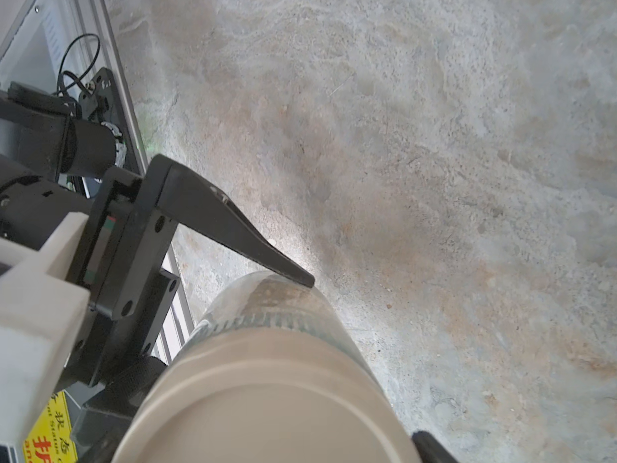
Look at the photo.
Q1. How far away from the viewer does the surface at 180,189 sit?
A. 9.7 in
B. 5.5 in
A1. B. 5.5 in

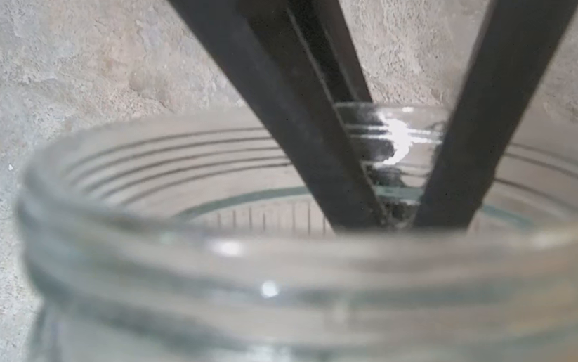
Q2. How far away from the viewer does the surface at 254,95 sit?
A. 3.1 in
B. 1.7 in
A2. A. 3.1 in

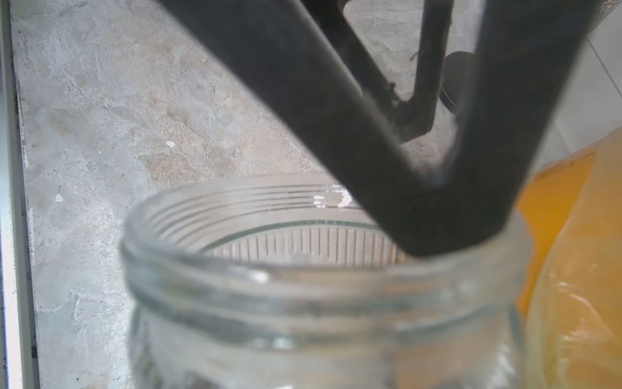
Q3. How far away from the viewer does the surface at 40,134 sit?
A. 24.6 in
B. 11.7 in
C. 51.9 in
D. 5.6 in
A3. B. 11.7 in

